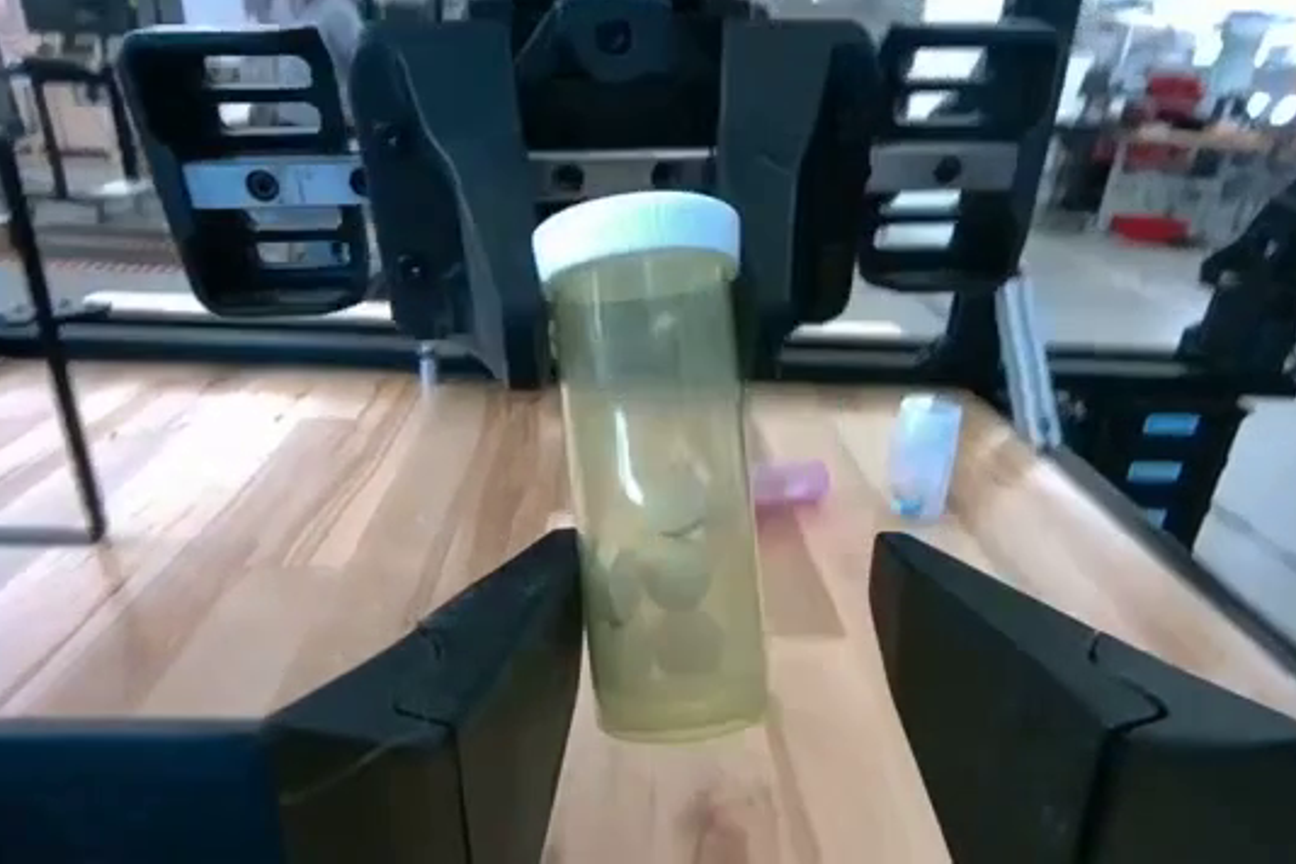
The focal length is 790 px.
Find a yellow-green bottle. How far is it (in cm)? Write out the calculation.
Pixel: (663, 513)
Edge pixels: (632, 192), (671, 740)
Apparent size = √((671 − 632)² + (740 − 192)²) = 549 px
Actual size ≈ 6.6 cm
Distance = focal length × actual size ÷ apparent size = 790 × 6.6 ÷ 549 = 9.5 cm
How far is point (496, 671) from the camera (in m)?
0.066
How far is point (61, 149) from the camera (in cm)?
400.3
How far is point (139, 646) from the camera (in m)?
0.297
